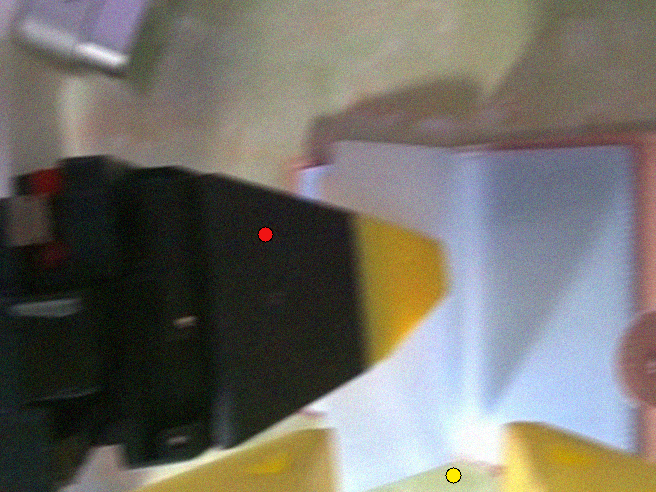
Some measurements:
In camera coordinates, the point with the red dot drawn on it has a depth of 0.144 m.
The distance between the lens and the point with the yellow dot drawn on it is 0.228 m.
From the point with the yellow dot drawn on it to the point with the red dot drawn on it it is 0.130 m.
